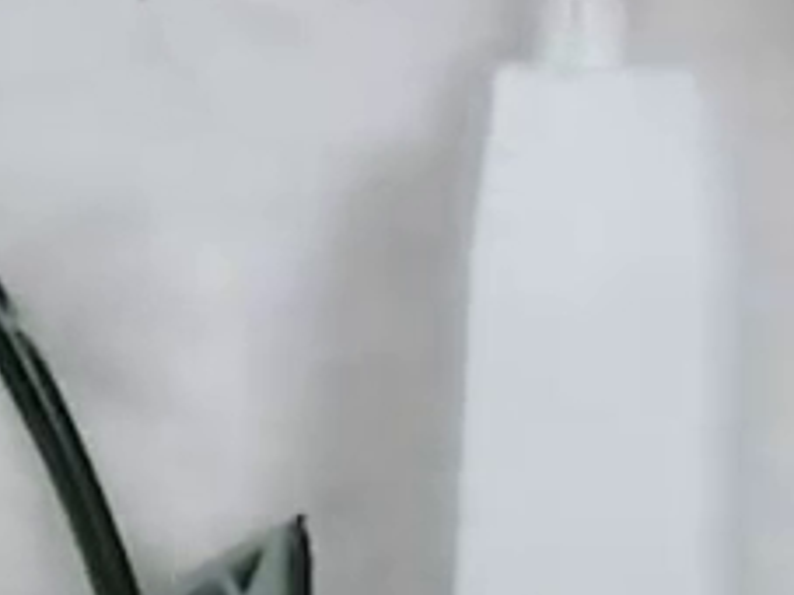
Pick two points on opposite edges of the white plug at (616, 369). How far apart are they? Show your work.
True span ≈ 2.2 cm
Edges: (466, 357), (731, 379)
Span in the image = √((731 - 466)² + (379 - 357)²) = 266 px
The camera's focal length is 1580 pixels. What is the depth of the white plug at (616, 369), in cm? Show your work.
Distance from the camera = focal length · true span / span in the image = 1580 · 2.2 / 266 = 13.1 cm
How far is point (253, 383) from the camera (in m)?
0.144
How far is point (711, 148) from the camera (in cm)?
13.1
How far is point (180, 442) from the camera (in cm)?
14.5
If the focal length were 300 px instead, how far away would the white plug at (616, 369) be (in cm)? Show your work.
Distance from the camera = focal length · true span / span in the image = 300 · 2.2 / 266 = 2.5 cm
